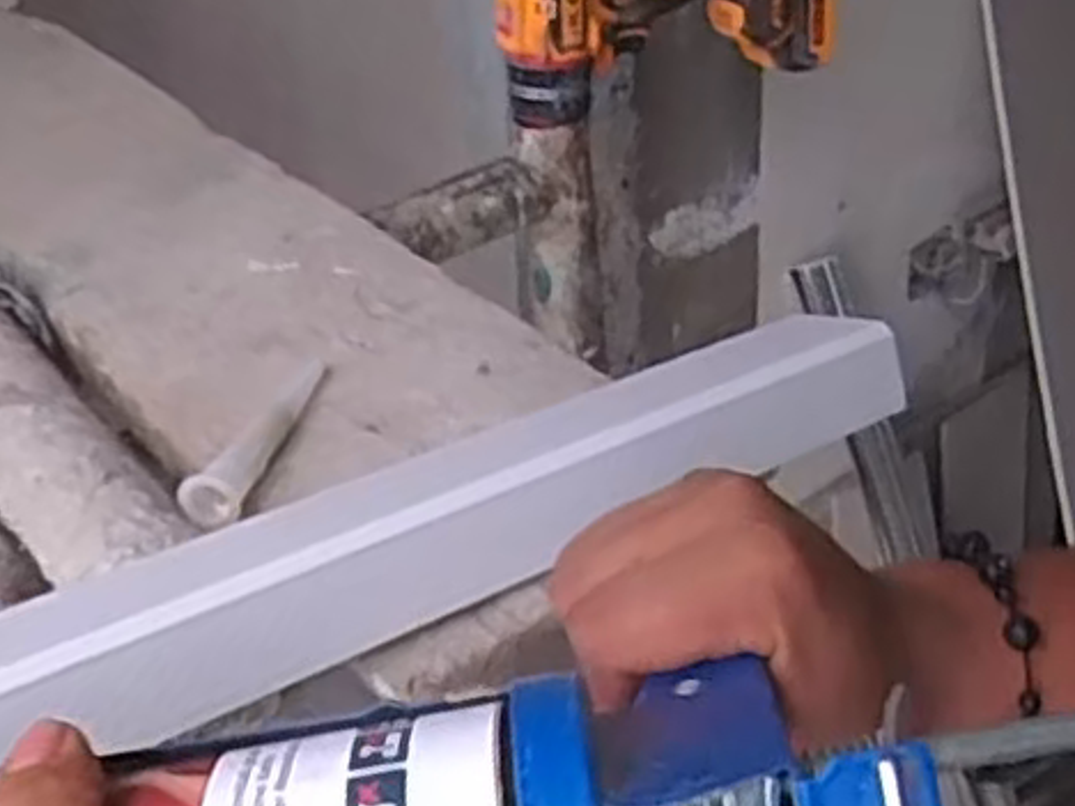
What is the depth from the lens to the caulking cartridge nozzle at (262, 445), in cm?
48.6
